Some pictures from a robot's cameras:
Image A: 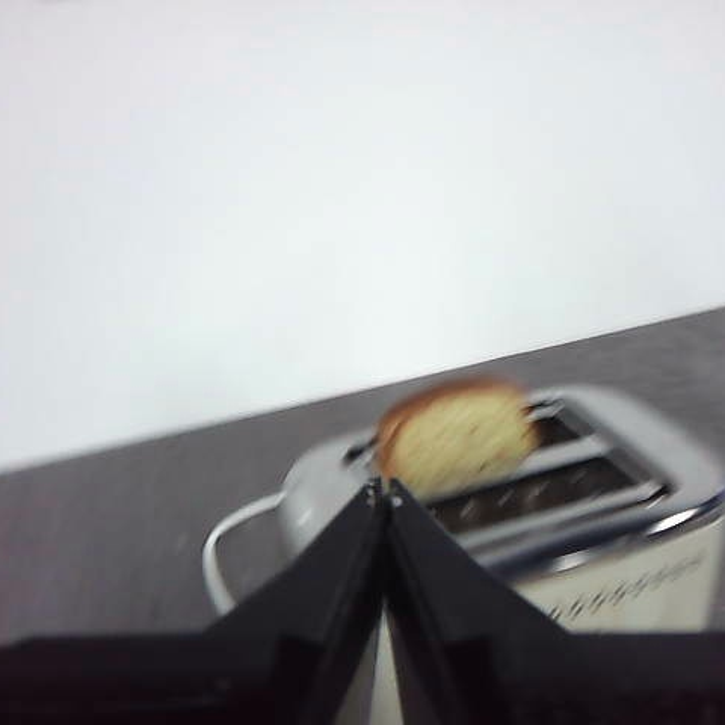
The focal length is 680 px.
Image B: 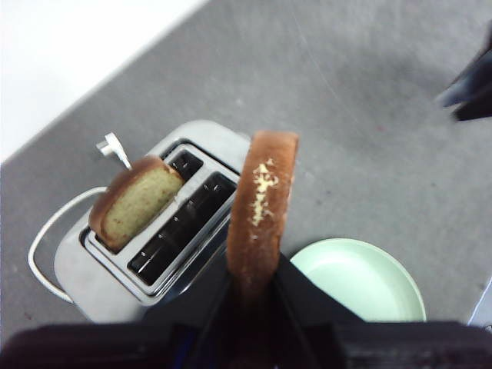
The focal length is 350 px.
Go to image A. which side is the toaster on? right
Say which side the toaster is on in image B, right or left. left
